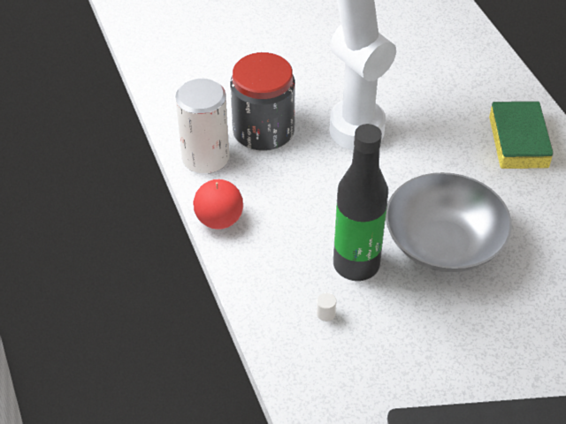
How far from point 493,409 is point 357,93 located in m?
0.458

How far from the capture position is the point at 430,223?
1369 mm

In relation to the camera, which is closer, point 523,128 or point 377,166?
point 377,166

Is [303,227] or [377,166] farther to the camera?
[303,227]

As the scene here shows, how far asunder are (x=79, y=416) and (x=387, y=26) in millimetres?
1123

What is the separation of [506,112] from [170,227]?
4.205 feet

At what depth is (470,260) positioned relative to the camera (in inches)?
52.17

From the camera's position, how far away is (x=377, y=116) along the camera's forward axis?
1.455 m

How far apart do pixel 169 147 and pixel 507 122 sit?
0.470 metres

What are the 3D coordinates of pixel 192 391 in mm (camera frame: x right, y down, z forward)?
(-197, 392, 2288)

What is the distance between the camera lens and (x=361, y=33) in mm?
1309

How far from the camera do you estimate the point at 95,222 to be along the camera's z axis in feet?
8.536

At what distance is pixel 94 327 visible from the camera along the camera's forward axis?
239.8 centimetres

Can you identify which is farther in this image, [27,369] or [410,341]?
[27,369]

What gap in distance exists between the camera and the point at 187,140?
138.6 centimetres

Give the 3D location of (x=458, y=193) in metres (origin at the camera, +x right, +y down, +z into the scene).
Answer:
(0.230, -0.024, 1.376)

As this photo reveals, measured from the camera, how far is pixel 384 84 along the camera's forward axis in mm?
1549

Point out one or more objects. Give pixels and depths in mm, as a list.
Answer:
- sponge [520,135]: 1438 mm
- bottle [361,209]: 1209 mm
